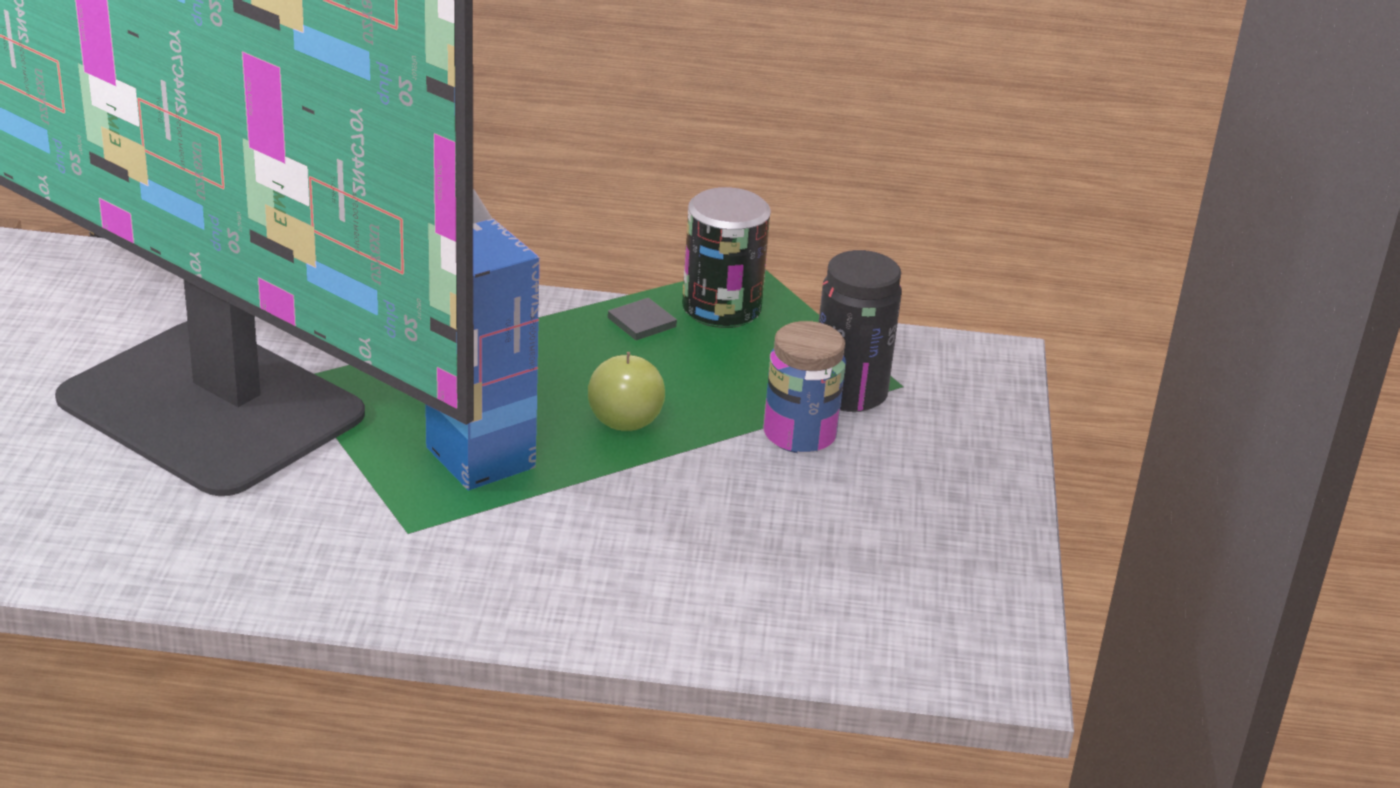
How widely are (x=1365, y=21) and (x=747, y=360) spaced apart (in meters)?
0.669

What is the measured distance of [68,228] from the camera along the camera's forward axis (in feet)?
10.583

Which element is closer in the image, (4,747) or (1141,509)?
(1141,509)

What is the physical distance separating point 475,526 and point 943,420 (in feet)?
1.399

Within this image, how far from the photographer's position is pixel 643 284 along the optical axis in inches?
142.96

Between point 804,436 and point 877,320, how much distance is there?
0.116m

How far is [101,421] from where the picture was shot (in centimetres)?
162.0

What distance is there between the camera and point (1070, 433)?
3.311 metres

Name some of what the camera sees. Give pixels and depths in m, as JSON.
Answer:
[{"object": "monitor", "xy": [257, 207], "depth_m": 1.500}, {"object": "can", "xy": [725, 257], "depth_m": 1.773}]

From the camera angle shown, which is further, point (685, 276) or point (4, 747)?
point (4, 747)

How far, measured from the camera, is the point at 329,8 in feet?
4.446

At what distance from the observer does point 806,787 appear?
2.587 metres

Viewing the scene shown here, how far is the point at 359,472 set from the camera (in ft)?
5.254

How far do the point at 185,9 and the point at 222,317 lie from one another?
0.268m

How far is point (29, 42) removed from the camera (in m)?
1.594

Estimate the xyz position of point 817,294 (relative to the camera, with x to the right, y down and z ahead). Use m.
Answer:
(0.215, -0.182, 3.640)

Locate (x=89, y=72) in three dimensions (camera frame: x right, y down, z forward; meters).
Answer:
(-0.479, -0.252, 1.560)

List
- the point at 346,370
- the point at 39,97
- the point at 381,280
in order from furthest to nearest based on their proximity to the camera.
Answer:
the point at 346,370 → the point at 39,97 → the point at 381,280
